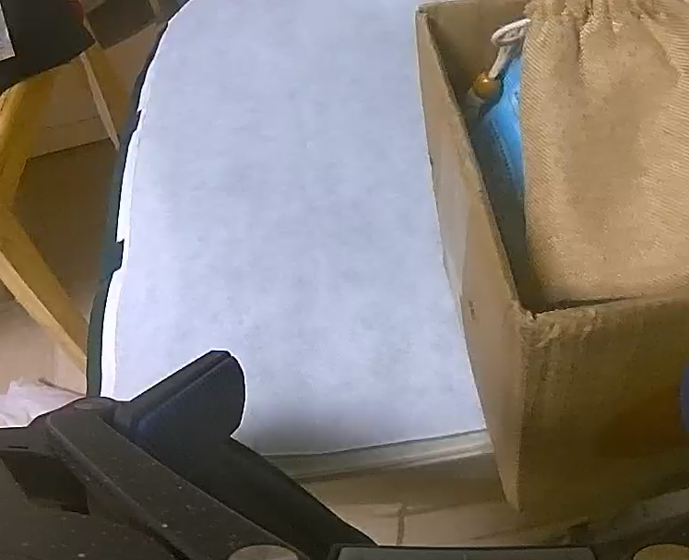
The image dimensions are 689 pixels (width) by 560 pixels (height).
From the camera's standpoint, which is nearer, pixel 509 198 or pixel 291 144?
pixel 509 198

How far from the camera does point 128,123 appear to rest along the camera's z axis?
1.763 feet

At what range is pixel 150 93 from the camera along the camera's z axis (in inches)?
21.23

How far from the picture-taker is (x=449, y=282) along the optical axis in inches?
14.77

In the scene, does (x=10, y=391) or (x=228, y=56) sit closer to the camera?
(x=228, y=56)

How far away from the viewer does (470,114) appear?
0.942 feet

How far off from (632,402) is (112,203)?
1.315ft

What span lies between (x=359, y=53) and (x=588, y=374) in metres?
0.387

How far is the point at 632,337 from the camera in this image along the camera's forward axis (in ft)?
0.571

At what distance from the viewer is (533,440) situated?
22.3 centimetres

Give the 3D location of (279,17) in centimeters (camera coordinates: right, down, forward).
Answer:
(-6.1, -22.3, 55.6)

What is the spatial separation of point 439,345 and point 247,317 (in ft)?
0.368

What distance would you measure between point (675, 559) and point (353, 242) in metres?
0.357

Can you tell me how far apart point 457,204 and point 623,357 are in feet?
0.291

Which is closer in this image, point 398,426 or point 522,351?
point 522,351

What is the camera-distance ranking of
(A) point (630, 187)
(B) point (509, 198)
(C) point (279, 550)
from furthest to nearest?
(B) point (509, 198) → (A) point (630, 187) → (C) point (279, 550)

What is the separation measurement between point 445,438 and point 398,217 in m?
0.144

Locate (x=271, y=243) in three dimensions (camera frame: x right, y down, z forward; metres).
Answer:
(-0.045, -0.022, 0.423)

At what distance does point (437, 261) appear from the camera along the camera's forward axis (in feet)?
1.291

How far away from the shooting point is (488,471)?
13.37 inches

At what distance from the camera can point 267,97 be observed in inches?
19.71

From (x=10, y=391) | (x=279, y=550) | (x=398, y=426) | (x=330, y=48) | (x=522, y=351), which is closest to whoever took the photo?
(x=279, y=550)

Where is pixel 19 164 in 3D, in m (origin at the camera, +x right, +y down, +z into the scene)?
(-0.342, -0.108, 0.649)
